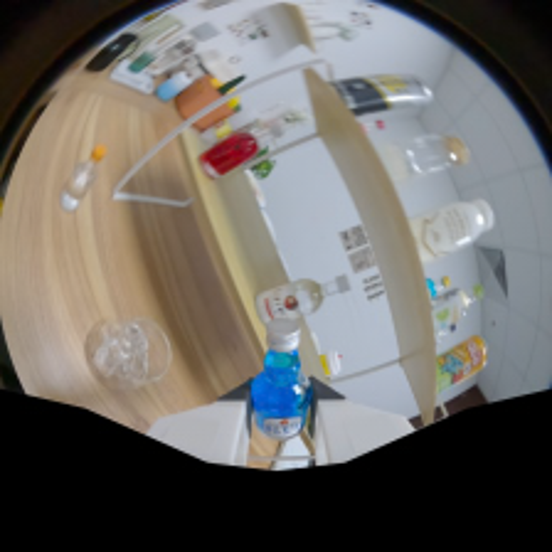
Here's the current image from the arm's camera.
Input: Are the camera and the spot at pixel (124, 306) separated by more than 0.099 m?
Output: yes
Input: Is the spot at pixel (383, 210) farther from the camera than the spot at pixel (395, 346), or is it the other way around?
Output: spot at pixel (395, 346)
Input: please estimate depth for the red-and-white label at (292, 299)
Measure in m. Leave out the unit.
Output: 0.211
Input: Is the spot at pixel (181, 144) or the spot at pixel (346, 250) the nearer one?
Output: spot at pixel (181, 144)
Input: Depth check: is the spot at pixel (348, 373) in front of the spot at pixel (168, 393) from the camera's point of view?
Output: no
Input: Distance from the red-and-white label at (292, 299) to the spot at pixel (181, 144)? Measure in m. Leave out the unit.
Output: 0.218
